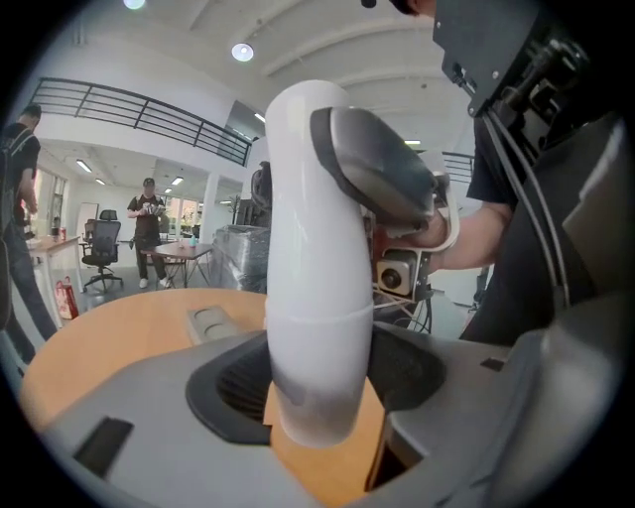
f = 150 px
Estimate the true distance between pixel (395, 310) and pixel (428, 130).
roughly 9.11 m
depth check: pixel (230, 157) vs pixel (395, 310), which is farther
pixel (230, 157)
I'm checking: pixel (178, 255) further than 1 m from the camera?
yep
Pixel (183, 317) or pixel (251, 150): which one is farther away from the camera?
pixel (251, 150)
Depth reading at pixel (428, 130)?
roughly 5.36 m
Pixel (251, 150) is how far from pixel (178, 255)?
roughly 5.53 m
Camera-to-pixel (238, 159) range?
roughly 5.16 m
